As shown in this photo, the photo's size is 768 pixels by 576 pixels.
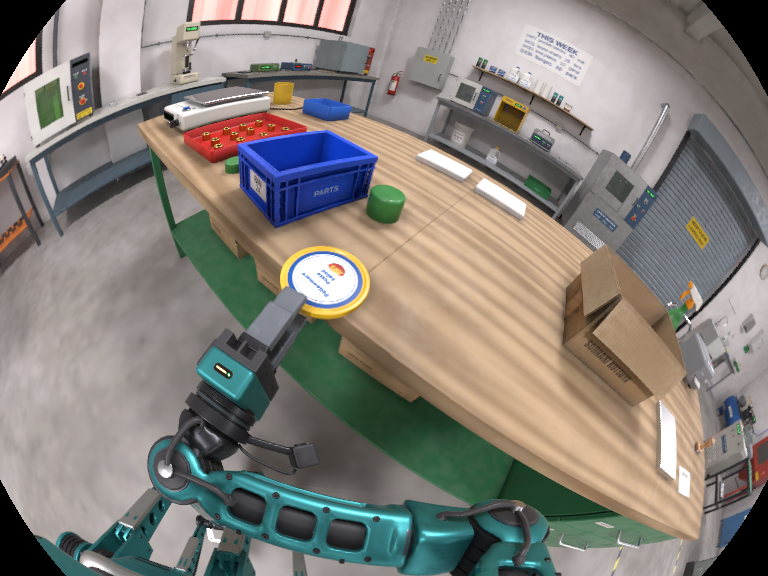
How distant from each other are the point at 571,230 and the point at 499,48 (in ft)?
9.792

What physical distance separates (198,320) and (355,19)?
4763 millimetres

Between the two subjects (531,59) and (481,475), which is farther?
(531,59)

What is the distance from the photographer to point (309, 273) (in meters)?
0.319

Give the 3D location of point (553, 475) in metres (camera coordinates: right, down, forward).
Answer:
(0.236, 0.261, 0.237)

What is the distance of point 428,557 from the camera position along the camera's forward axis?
124 millimetres

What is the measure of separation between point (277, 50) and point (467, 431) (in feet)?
14.107

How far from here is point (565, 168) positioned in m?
2.536

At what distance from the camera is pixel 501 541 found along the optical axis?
0.381ft

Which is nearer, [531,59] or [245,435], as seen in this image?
[245,435]

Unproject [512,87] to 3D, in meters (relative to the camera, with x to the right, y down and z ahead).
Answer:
(1.949, -3.040, 2.744)

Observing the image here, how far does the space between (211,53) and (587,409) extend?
3.865 metres

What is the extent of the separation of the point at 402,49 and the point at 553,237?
4808 millimetres

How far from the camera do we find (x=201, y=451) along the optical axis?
0.141 metres

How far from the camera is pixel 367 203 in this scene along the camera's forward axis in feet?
1.444

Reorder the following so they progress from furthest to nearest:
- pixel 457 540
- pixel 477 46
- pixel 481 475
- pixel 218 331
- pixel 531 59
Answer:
pixel 477 46
pixel 531 59
pixel 218 331
pixel 481 475
pixel 457 540

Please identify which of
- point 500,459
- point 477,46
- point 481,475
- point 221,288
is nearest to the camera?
point 481,475

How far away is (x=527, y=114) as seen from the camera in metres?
2.625

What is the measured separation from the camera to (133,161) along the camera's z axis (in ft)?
4.642

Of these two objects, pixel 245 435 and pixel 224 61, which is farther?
pixel 224 61

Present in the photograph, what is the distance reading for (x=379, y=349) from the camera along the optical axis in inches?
11.50

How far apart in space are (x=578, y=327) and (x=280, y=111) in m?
1.163

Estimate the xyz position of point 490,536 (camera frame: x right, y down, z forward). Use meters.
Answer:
(0.086, 0.200, 0.126)
